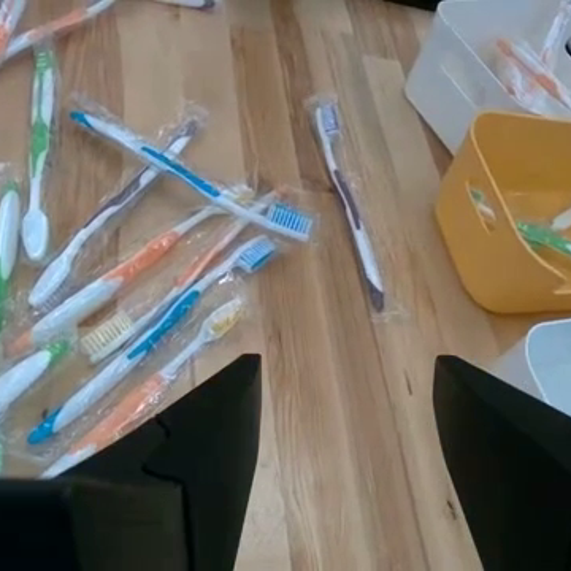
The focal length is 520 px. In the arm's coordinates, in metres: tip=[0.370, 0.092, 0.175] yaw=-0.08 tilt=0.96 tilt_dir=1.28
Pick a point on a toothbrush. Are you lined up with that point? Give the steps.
Toothbrush: at (256, 252)
Going straight down, the gripper lands at: (213, 515)
Error right in the picture ~ 0.011 m
Error up in the picture ~ 0.156 m
Picture right, in the arm's axes = (cos(yaw), sin(yaw)) = (cos(-0.08), sin(-0.08)) = (0.997, -0.080)
Picture up, in the arm's axes = (-sin(yaw), cos(yaw)) = (0.080, 0.997)
Move = error right * picture right + error up * picture up = 0.011 * (0.997, -0.080) + 0.156 * (0.080, 0.997) = (0.023, 0.155) m
Goal = tip + move = (0.370, 0.092) + (0.023, 0.155) = (0.393, 0.247) m
Distance to move = sqrt(0.023**2 + 0.155**2) = 0.157 m
Lined up (within 0.02 m)? 0.157 >= 0.02, so no
